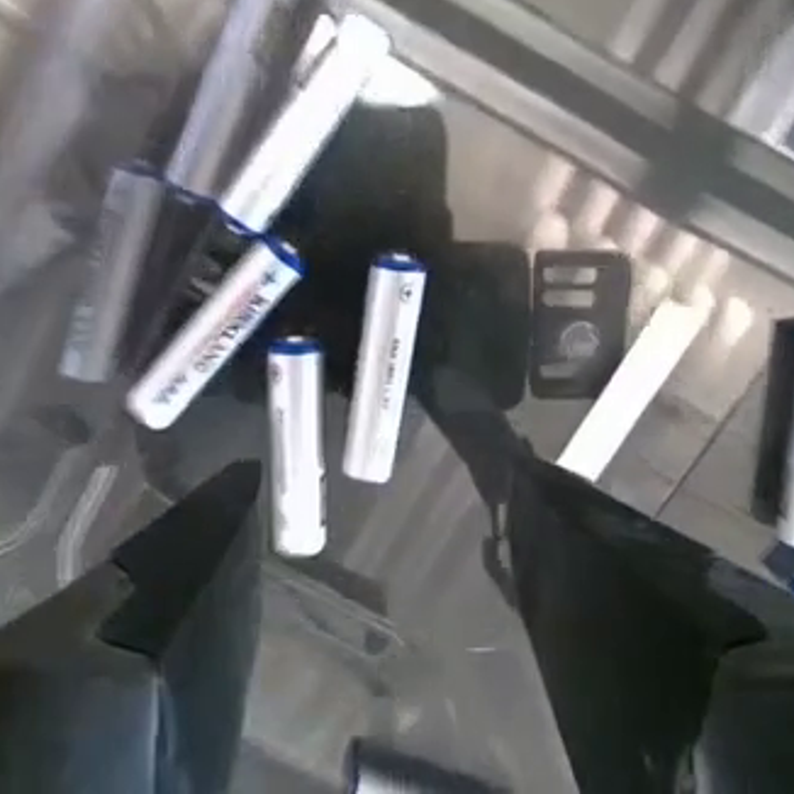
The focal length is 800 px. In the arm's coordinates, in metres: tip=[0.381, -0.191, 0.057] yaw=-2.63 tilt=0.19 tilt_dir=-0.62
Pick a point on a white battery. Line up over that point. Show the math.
White battery: at (393, 295)
Where the gripper would land: (387, 406)
Offset right in the picture ≈ 0.000 m
Offset up in the picture ≈ 0.023 m
Picture right, in the arm's axes = (cos(yaw), sin(yaw)) = (cos(-2.63), sin(-2.63)) = (-0.872, -0.490)
Picture up, in the arm's axes = (-sin(yaw), cos(yaw)) = (0.490, -0.872)
Move = offset right × picture right + offset up × picture up = 0.000 × (-0.872, -0.490) + 0.023 × (0.490, -0.872) = (0.011, -0.020) m
Target = tip + move = (0.381, -0.191) + (0.011, -0.020) = (0.392, -0.211) m
Distance to move = √(0.011² + (-0.020)²) = 0.023 m
Lined up before moving (within 0.02 m)? 0.023 ≥ 0.02, so no
